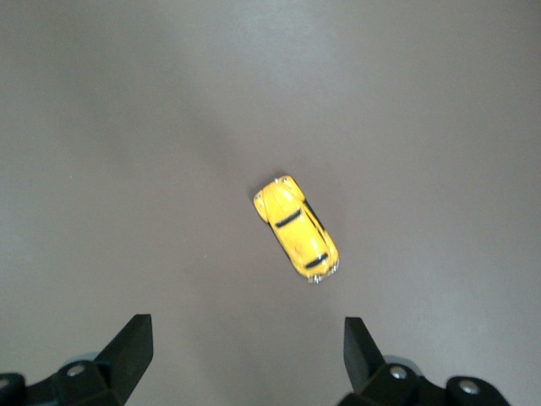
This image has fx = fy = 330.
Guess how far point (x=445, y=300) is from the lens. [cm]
It's 33.9cm away.
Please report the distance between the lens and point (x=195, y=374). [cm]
Around 36.4cm.
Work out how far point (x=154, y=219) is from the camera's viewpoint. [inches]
It's about 13.8in away.
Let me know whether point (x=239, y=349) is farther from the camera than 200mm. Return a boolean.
True
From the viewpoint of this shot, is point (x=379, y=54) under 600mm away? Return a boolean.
True
